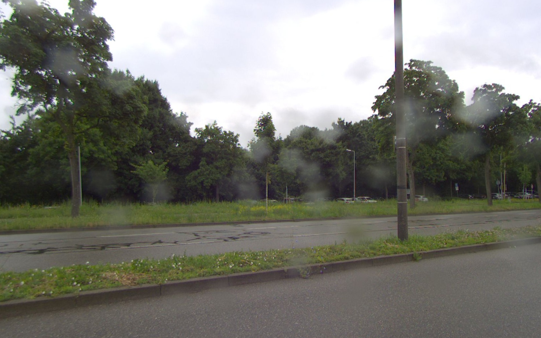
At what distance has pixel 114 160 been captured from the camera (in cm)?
3505

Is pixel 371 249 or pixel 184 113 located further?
pixel 184 113

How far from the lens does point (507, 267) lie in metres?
6.42

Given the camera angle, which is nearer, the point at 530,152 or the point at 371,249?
the point at 371,249

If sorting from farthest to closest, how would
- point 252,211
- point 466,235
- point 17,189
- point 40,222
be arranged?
point 17,189 → point 252,211 → point 40,222 → point 466,235

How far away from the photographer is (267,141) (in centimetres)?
2075

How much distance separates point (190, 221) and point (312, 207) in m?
8.30

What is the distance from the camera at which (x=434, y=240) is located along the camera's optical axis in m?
8.17

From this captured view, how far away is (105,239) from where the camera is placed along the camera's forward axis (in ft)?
33.4

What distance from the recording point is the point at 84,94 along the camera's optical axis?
49.1ft

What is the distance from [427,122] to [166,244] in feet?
86.5

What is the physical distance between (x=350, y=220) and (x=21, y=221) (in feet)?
47.9

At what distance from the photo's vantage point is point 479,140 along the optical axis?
3563cm

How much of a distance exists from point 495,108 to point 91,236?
38134 millimetres

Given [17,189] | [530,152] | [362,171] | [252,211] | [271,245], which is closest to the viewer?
[271,245]

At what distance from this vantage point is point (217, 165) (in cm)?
3928

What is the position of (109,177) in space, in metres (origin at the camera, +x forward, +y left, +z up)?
(36.95, 17.28, -0.86)

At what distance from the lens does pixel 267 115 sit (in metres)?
21.5

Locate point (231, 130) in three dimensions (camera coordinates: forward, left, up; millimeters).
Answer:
(40082, 4479, 4233)

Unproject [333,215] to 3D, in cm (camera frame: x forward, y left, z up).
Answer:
(2204, -398, -284)

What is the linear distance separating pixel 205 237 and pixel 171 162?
3231 centimetres

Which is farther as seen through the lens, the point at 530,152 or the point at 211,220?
the point at 530,152

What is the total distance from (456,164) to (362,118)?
2140 cm
